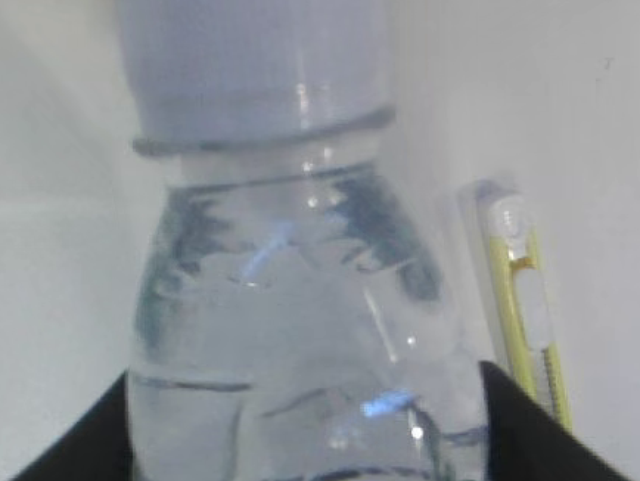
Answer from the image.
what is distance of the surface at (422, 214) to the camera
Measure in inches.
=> 9.5 inches
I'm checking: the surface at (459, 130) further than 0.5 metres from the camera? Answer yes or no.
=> No
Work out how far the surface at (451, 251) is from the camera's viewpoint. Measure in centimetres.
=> 24.5 centimetres
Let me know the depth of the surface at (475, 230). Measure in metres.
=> 0.245 metres
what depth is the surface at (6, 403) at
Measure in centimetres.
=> 21.8 centimetres
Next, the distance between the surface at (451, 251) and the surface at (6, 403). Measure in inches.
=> 5.8 inches
